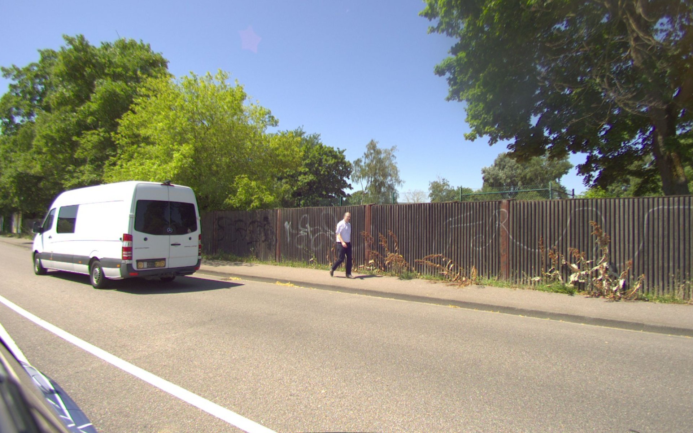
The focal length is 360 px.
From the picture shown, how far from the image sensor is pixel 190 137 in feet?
45.3

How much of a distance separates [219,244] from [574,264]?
825 centimetres

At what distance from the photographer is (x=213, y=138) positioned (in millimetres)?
15792

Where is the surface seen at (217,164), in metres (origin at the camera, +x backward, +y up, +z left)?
(-15.42, 2.10, 5.28)

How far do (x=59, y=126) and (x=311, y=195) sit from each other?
45201 millimetres

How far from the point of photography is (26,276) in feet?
36.2

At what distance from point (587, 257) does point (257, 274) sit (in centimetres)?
837

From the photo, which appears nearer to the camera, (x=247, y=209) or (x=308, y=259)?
(x=308, y=259)

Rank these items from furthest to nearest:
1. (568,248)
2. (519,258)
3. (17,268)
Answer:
1. (17,268)
2. (519,258)
3. (568,248)

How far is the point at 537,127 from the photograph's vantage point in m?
15.3

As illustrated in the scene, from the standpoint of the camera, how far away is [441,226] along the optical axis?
9881mm

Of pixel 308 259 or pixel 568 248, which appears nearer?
pixel 568 248

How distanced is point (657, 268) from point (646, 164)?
46.3 ft

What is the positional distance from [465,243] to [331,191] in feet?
177

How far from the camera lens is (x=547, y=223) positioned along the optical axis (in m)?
8.40

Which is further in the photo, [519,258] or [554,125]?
[554,125]

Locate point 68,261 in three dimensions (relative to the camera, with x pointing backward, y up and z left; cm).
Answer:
(-963, -121, 730)

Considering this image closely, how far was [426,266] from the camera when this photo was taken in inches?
398

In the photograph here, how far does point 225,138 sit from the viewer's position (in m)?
15.8

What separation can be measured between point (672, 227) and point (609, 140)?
10167 millimetres

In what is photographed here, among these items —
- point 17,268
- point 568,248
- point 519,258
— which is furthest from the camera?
point 17,268

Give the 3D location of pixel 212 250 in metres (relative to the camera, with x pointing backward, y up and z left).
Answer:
(-8.81, -0.84, 3.16)

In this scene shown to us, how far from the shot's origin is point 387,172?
77124 millimetres
